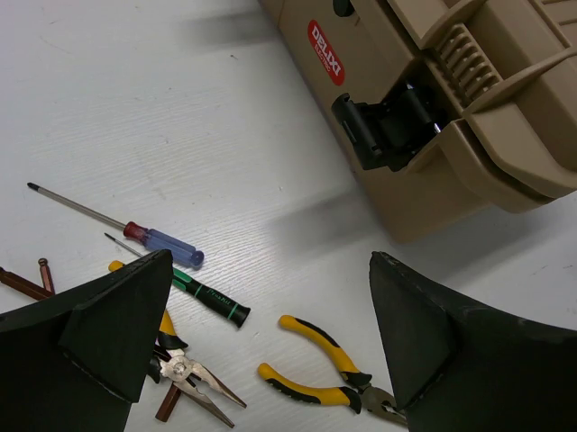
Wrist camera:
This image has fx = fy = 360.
Question: If you stood opposite the camera facing the lens, which side is the black side latch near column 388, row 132 on, left or right?
Answer: Left.

Question: Suppose the picture is mirrored top-to-bottom. Is the green-handled screwdriver near column 213, row 299 then to the right or left of the black side latch?
Answer: Left.

